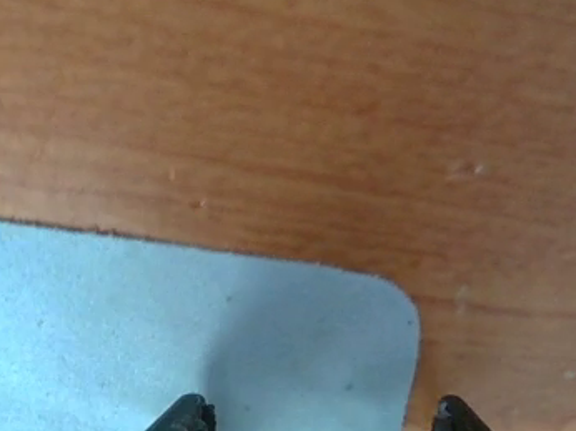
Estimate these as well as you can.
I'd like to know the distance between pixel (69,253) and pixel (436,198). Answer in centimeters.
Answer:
5.1 cm
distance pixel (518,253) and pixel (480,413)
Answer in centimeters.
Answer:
2.7 cm
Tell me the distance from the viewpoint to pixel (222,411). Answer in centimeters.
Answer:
10.0 cm
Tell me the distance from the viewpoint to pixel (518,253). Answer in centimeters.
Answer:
9.0 cm
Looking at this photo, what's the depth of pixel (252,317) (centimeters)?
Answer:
9.4 cm
